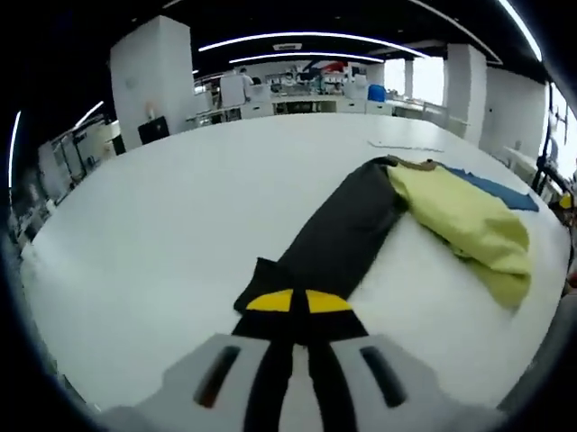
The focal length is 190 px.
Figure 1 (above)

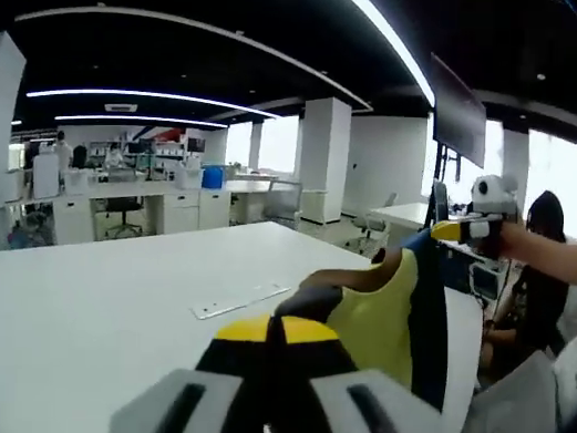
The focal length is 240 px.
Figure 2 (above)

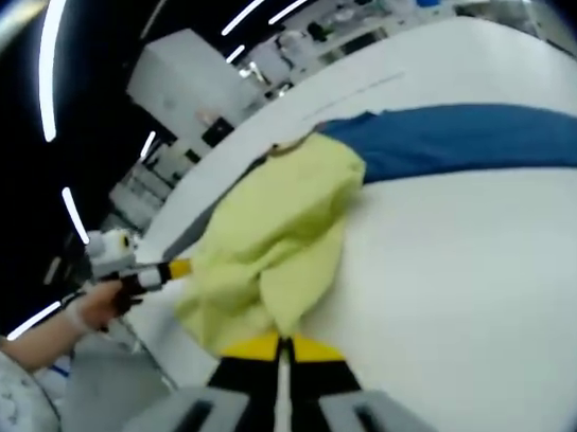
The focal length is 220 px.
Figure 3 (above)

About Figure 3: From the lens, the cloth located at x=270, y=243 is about 21 centimeters away.
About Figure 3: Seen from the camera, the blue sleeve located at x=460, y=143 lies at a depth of 16 centimeters.
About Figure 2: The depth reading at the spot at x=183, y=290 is 56 centimeters.
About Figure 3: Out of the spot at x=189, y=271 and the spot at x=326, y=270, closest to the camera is the spot at x=326, y=270.
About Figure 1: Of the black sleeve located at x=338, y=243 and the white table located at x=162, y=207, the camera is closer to the black sleeve.
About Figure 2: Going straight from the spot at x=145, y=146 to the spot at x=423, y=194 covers 659 centimeters.
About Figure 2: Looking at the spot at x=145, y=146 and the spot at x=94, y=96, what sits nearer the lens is the spot at x=94, y=96.
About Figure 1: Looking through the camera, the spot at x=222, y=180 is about 34 centimeters away.
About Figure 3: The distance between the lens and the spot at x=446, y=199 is 14 centimeters.
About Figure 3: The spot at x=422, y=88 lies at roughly 26 centimeters from the camera.
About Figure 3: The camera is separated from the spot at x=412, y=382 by 8 centimeters.
